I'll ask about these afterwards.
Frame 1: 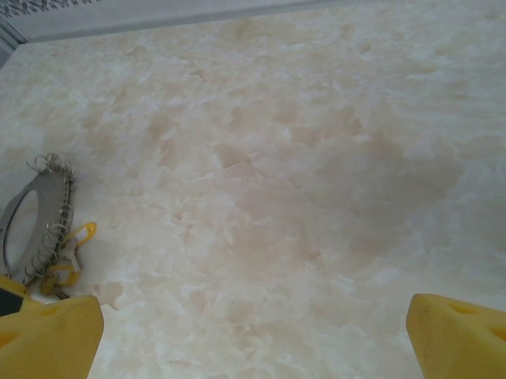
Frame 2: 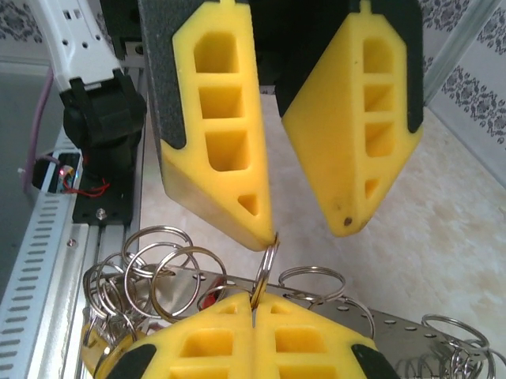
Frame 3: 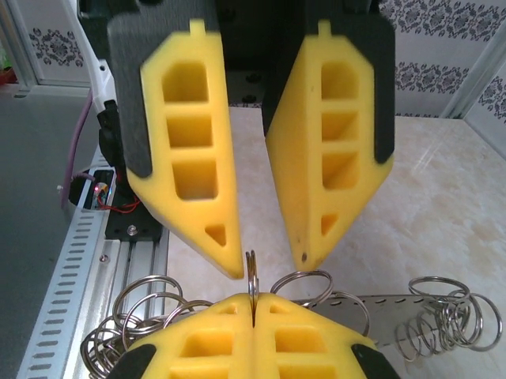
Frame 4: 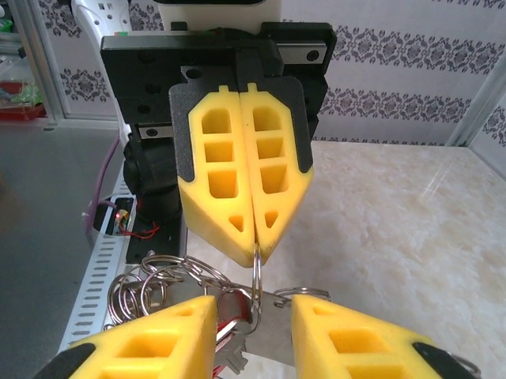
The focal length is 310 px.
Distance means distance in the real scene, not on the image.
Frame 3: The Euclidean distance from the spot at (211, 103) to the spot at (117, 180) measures 408 mm.
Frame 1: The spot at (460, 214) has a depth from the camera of 256 mm.
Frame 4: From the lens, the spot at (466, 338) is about 401 mm away.
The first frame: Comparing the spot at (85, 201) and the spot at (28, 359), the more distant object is the spot at (85, 201).
